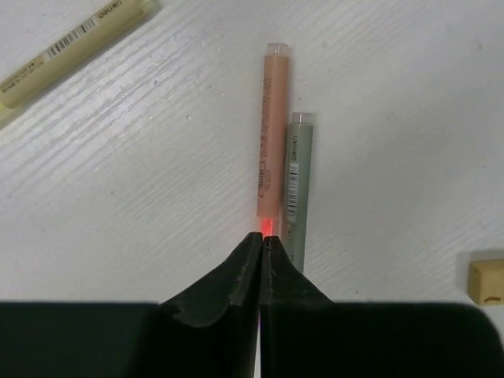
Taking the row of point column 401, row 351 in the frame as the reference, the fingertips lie above it.
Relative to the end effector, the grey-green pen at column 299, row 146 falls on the right.
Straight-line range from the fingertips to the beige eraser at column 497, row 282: 13 cm.
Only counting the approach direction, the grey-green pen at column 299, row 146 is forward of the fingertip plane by 5 cm.
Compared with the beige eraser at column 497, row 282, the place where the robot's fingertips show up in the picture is higher.
